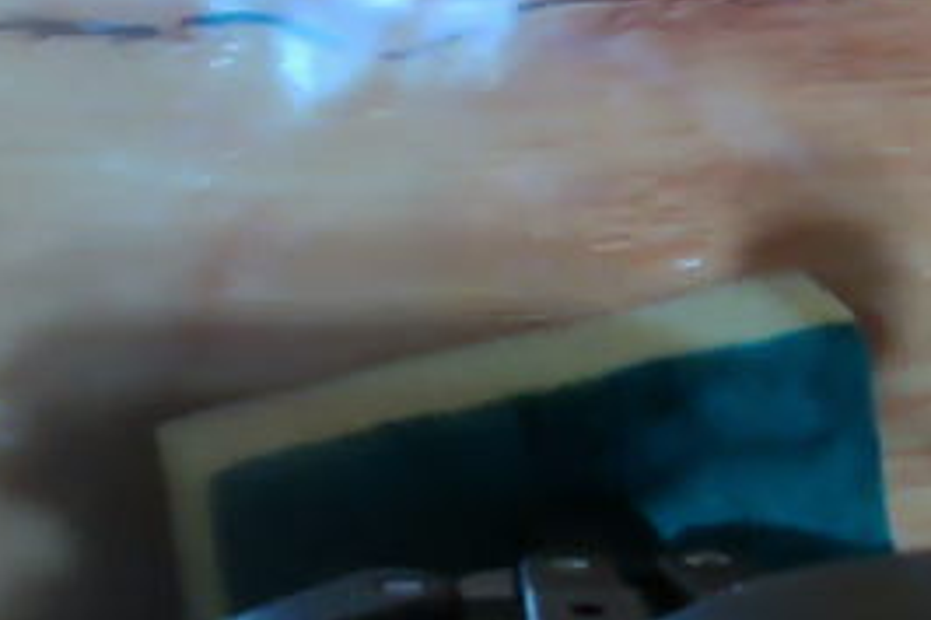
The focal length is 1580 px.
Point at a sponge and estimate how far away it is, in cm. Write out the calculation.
Pixel: (670, 418)
Edges: (171, 509), (871, 409)
Apparent size = √((871 - 171)² + (509 - 409)²) = 707 px
Physical size ≈ 9.1 cm
Distance from the camera = focal length × physical size / apparent size = 1580 × 9.1 / 707 = 20.3 cm
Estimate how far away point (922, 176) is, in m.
0.245
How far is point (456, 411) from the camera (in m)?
0.202
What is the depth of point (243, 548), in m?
0.197
